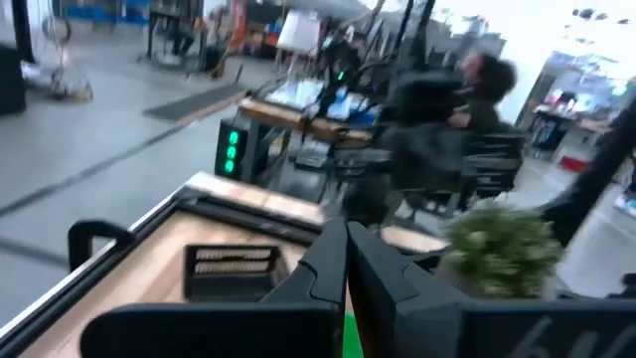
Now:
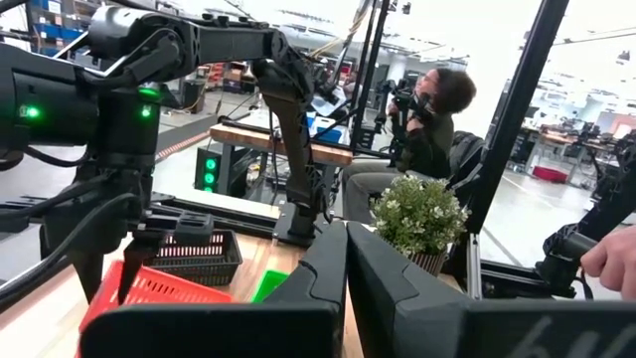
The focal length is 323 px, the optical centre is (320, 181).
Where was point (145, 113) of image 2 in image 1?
moved
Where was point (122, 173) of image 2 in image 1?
moved
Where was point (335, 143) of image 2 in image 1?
[368, 126]
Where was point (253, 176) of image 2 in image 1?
[275, 151]
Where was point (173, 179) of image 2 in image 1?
[193, 149]
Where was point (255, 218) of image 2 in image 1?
[297, 223]
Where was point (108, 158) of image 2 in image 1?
moved
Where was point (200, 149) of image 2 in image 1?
[224, 122]
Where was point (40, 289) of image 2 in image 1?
[69, 318]
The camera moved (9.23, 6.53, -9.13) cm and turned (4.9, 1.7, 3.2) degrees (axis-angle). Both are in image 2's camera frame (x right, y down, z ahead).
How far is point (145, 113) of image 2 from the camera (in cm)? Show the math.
Match in image 1: it moved, so can't triangulate
Estimated depth: about 27.1 cm
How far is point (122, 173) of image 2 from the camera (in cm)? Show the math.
Match in image 1: it moved, so can't triangulate
Estimated depth: about 28.1 cm
